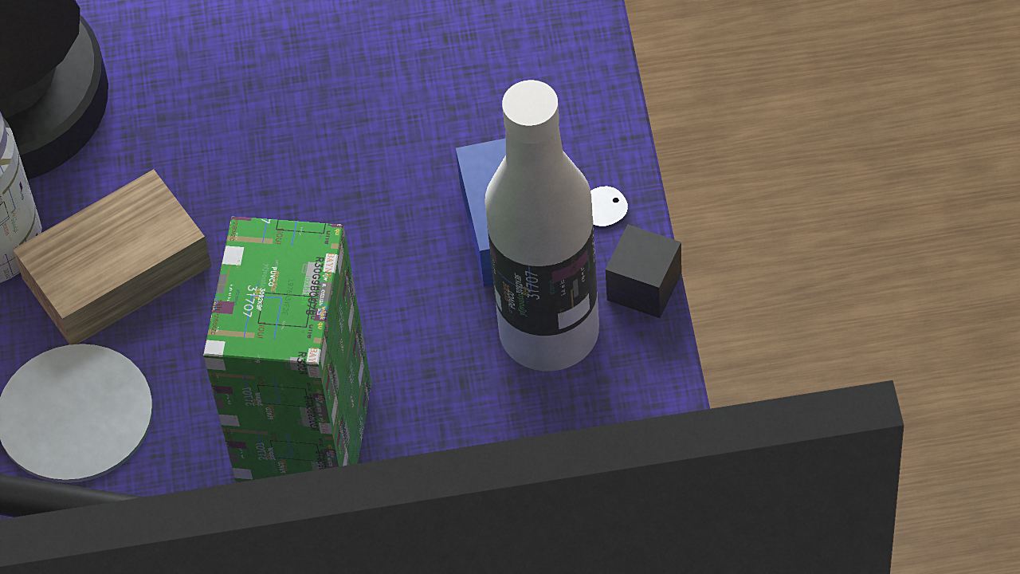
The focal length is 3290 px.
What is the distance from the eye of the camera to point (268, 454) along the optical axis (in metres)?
1.852

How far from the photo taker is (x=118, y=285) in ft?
6.429

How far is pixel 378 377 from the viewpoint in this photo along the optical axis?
76.93 inches

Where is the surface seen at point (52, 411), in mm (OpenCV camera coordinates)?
(-270, 74, 1949)

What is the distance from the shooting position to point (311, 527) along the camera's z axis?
1237 mm

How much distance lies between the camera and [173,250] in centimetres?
197.1

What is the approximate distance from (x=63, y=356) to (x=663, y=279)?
362 millimetres

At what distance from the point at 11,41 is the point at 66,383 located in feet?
0.673

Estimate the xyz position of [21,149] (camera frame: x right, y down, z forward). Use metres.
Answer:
(-0.299, -0.084, 2.016)

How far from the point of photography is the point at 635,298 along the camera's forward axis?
1958 mm

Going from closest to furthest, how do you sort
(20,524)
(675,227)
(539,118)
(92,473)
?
(20,524) < (539,118) < (92,473) < (675,227)

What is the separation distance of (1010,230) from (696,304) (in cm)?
30.6

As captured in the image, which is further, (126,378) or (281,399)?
(126,378)

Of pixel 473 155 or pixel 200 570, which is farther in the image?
pixel 473 155

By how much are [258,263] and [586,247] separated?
19.3cm

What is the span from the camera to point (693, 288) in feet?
10.112

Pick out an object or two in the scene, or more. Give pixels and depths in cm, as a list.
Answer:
- coaster (75, 413): 194.7 cm
- bottle (541, 238): 183.1 cm

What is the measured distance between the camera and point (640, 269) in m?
1.944
